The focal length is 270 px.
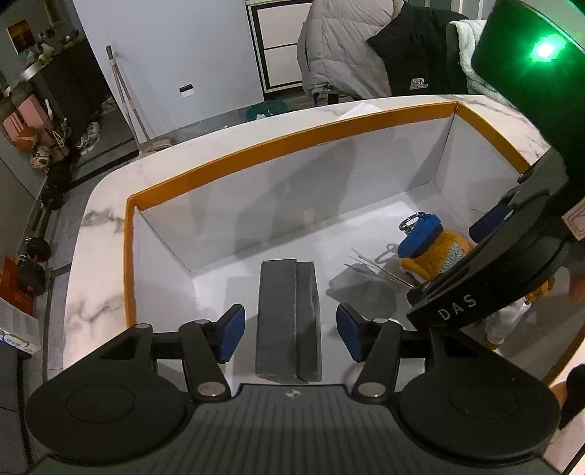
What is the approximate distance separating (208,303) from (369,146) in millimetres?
181

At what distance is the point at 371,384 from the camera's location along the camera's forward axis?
63 millimetres

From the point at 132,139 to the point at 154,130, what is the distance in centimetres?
40.9

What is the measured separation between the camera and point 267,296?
0.147 metres

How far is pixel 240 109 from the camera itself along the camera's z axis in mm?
1505

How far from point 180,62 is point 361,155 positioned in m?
1.452

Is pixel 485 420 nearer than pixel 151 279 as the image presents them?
Yes

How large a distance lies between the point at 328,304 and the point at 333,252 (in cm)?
4.7

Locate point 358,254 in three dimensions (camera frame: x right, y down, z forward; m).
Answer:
(0.057, 0.007, 0.231)

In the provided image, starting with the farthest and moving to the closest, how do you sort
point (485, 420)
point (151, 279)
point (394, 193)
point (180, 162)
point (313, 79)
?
1. point (313, 79)
2. point (180, 162)
3. point (394, 193)
4. point (151, 279)
5. point (485, 420)

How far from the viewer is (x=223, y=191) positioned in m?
0.178

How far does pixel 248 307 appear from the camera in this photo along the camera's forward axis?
0.217 metres

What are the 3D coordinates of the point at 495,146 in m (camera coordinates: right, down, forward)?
(0.160, -0.079, 0.162)

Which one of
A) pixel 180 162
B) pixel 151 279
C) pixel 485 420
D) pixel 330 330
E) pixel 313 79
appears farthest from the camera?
pixel 313 79

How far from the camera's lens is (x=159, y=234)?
0.184m

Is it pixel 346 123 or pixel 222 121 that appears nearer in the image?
pixel 346 123

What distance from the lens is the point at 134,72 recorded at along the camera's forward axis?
1.059 meters

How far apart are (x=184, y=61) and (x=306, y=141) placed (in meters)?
1.448

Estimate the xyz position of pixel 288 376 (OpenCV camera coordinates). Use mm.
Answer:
(-2, 64, 124)

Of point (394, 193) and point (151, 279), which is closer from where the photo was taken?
point (151, 279)

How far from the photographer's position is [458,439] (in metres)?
0.038

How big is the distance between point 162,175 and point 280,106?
133.7 centimetres

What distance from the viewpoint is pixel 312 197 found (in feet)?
0.710
